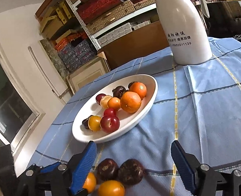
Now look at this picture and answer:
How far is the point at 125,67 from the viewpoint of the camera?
24.91 inches

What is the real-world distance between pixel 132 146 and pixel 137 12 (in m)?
1.160

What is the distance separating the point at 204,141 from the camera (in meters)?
0.144

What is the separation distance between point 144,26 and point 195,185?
1221mm

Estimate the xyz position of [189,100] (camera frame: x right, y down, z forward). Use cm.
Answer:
(13.9, 0.2, 22.7)

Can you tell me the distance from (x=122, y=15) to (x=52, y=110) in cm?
130.5

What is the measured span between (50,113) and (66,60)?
0.734 m

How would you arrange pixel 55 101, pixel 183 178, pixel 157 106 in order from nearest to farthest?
pixel 183 178 → pixel 157 106 → pixel 55 101

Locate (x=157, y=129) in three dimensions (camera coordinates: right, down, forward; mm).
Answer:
(67, 57, 214)

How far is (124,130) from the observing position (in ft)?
0.718

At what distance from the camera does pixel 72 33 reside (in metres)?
1.488

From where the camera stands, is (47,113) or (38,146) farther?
(47,113)

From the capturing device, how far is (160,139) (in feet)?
0.634

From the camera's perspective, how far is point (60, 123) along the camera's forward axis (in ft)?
1.692

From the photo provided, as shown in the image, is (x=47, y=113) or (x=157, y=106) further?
(x=47, y=113)

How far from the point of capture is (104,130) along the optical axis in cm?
24.6

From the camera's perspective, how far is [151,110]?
0.268 meters

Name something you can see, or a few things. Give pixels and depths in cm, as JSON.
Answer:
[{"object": "oval white plate", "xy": [145, 112], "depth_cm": 22.3}]
